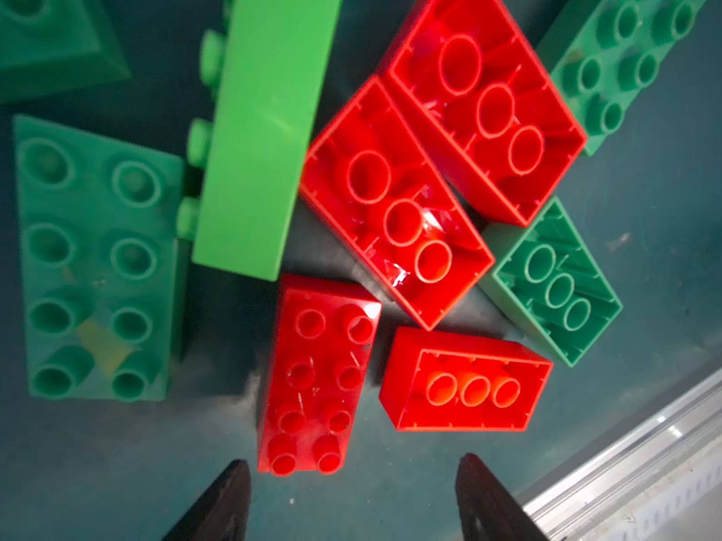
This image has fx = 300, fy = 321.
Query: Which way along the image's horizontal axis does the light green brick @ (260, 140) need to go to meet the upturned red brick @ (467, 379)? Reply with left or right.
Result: Right
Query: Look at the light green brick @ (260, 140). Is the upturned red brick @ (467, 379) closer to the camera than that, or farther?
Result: Farther
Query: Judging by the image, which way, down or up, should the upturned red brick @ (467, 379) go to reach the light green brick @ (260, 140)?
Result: Up
